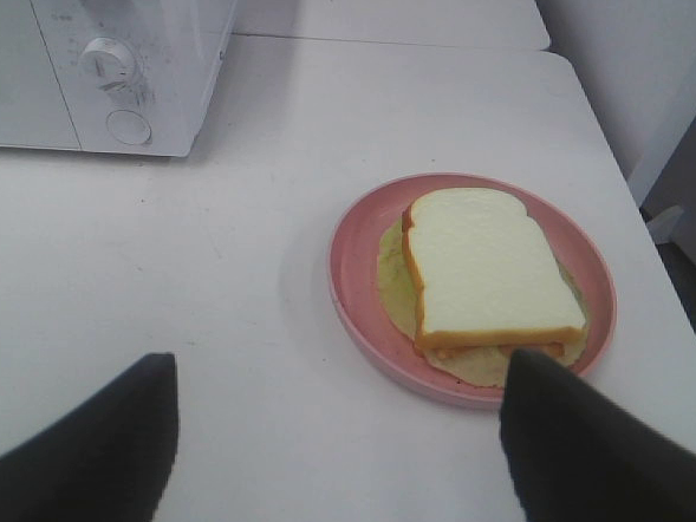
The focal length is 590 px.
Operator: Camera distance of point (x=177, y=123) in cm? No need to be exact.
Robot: 49 cm
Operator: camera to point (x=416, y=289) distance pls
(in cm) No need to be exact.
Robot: 41 cm
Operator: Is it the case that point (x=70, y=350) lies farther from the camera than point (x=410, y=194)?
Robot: no
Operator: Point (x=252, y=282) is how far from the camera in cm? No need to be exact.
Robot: 45 cm
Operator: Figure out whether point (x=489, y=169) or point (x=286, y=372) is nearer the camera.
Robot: point (x=286, y=372)
